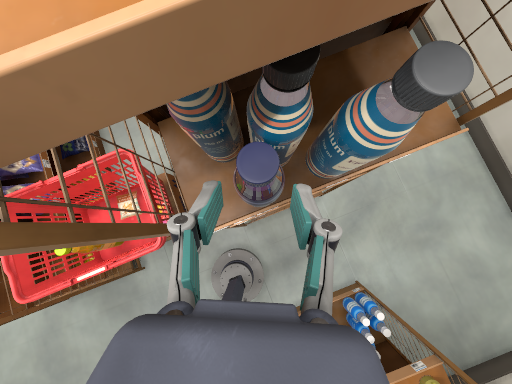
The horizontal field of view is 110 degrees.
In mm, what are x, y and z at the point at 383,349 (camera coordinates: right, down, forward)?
(754, 931, 1062)

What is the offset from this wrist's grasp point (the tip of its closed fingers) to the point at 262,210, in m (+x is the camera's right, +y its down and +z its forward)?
(0.012, 0.026, 0.202)

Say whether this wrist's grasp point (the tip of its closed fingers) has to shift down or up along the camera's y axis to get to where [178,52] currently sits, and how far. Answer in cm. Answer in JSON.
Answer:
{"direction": "up", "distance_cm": 5.9}

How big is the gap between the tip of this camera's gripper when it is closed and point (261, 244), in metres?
1.201

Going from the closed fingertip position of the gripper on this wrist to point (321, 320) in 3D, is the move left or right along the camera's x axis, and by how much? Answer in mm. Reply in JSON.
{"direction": "right", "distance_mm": 21}

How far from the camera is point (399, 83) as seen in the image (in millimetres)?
136

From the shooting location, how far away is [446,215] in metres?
1.265

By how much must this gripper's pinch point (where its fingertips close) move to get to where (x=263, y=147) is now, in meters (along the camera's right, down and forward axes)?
(0.006, -0.044, 0.003)

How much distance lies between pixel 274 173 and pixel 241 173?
0.083 ft

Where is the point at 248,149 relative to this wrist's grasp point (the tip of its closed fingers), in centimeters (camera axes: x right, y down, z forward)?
(-0.6, -4.2, 0.3)

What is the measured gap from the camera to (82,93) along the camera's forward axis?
0.066 metres

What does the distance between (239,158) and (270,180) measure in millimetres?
30

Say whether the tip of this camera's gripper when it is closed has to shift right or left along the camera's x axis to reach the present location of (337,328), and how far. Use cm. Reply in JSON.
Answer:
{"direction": "right", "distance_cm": 2.2}

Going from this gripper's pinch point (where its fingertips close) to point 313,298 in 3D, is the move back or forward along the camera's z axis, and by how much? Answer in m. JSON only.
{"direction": "back", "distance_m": 0.063}

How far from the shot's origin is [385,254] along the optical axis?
1.251m

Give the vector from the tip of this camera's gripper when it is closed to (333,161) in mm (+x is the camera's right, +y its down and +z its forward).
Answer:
(108, -52, 115)

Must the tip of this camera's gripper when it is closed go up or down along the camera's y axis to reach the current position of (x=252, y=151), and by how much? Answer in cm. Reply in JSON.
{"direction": "up", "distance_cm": 4.0}

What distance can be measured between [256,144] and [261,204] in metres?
0.088

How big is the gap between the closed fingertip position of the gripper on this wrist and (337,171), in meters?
0.196

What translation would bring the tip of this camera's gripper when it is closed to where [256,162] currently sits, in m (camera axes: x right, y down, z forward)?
(0.000, -0.032, 0.002)
